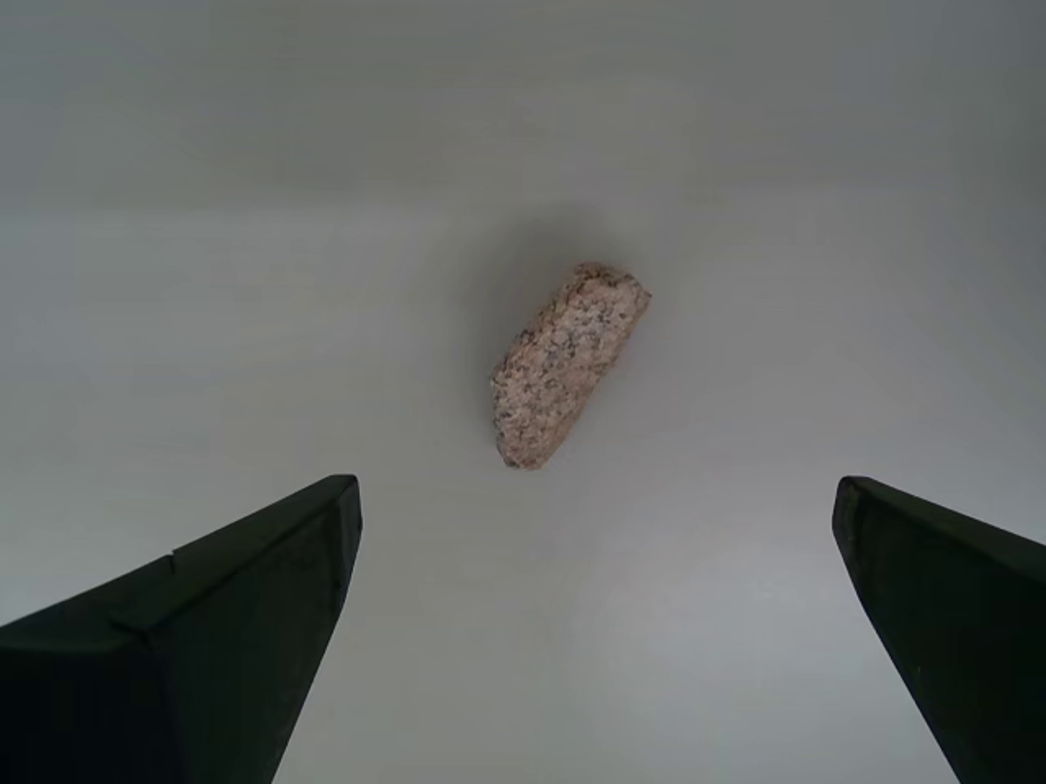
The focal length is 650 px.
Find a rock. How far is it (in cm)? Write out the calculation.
Position in the image: (558, 360)
Edge pixels: (500, 450), (615, 271)
Apparent size = √((615 - 500)² + (450 - 271)²) = 213 px
Actual size ≈ 6.0 cm
Depth = focal length × actual size / apparent size = 650 × 6.0 / 213 = 18.3 cm
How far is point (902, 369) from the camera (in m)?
0.205
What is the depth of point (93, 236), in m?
0.205
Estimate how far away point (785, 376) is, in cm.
20.6
